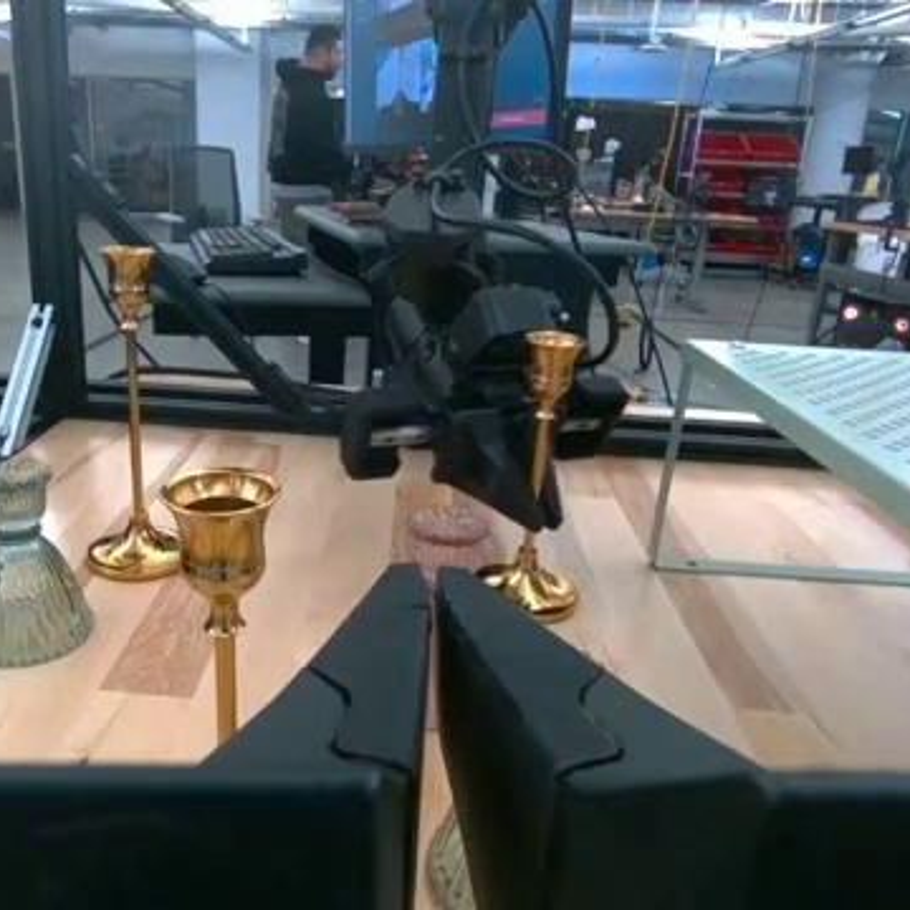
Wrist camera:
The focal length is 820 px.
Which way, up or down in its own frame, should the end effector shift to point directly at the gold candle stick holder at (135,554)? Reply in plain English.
You'd move down.
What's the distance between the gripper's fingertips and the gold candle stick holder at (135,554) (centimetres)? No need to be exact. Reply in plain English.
About 43 centimetres straight-line.
